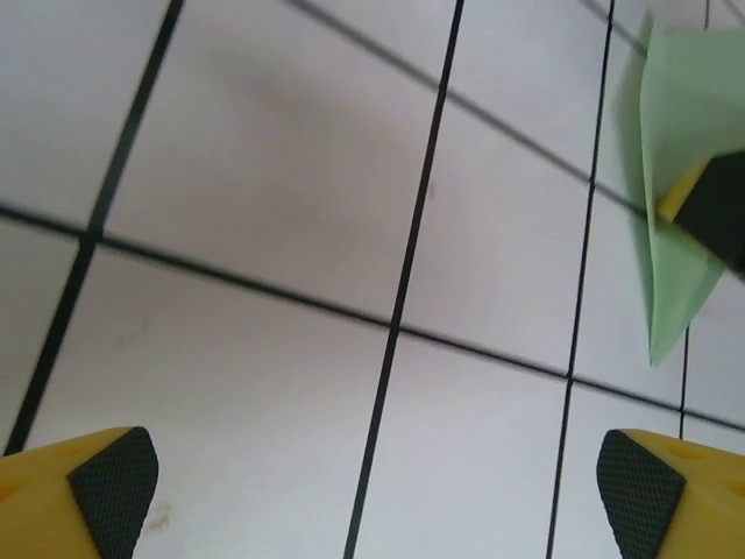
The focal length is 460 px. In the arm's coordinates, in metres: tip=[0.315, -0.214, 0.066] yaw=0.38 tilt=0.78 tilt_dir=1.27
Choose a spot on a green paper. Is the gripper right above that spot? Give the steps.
Green paper: pixel (694, 70)
Spot straight below the gripper: (276, 410)
Error right in the image: about 0.277 m
Error up in the image: about 0.197 m
Image right, in the arm's axes = (cos(yaw), sin(yaw)) = (cos(0.38), sin(0.38)) = (0.929, 0.371)
Image up, in the arm's axes = (-sin(yaw), cos(yaw)) = (-0.371, 0.929)
Move = error right * image right + error up * image up = 0.277 * (0.929, 0.371) + 0.197 * (-0.371, 0.929) = (0.184, 0.286) m
New position = tip + move = (0.315, -0.214) + (0.184, 0.286) = (0.499, 0.072) m
Distance to move = sqrt(0.184^2 + 0.286^2) = 0.340 m
Lined up (within 0.02 m)? 0.340 >= 0.02, so no
